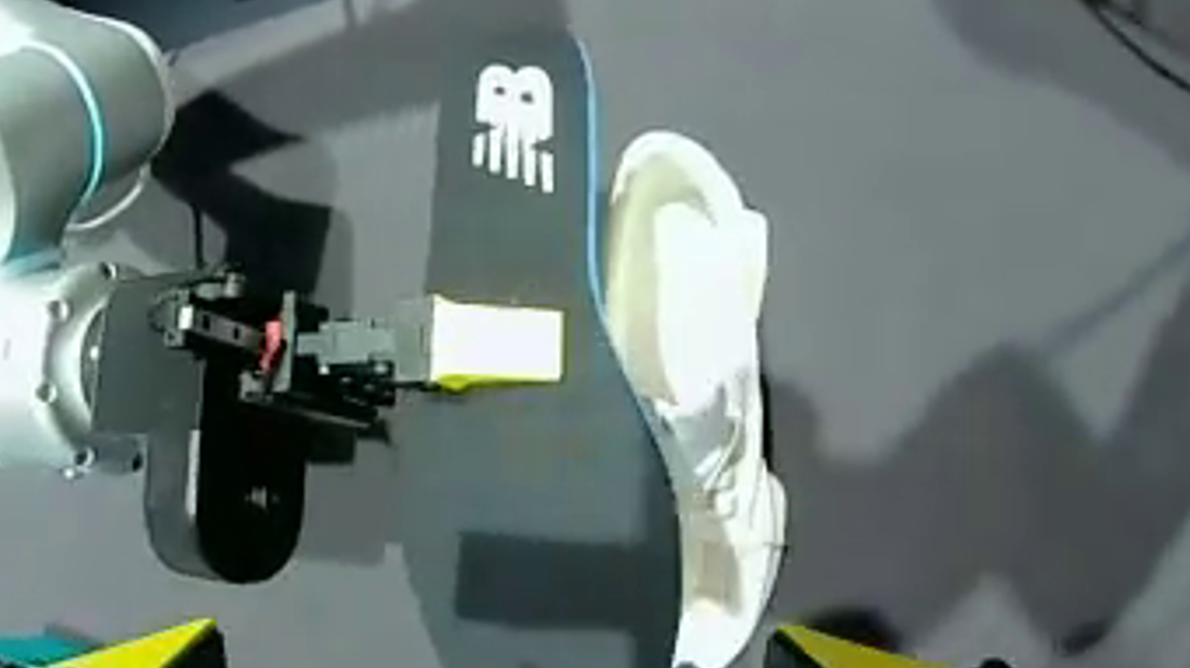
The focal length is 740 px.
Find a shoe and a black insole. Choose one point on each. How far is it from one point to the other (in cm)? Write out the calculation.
Shoe: pixel (687, 250), depth ≈ 39.4 cm
Black insole: pixel (540, 515), depth ≈ 22.4 cm
Offset across the image ≈ 13.8 cm
Depth offset = 39.4 − 22.4 = 17.0 cm
Total distance = √(offset across the image² + depth offset²) = √(13.8² + 17.0²) = 21.9 cm
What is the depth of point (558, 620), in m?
0.216
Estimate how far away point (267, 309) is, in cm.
24.0
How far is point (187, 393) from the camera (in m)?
0.237
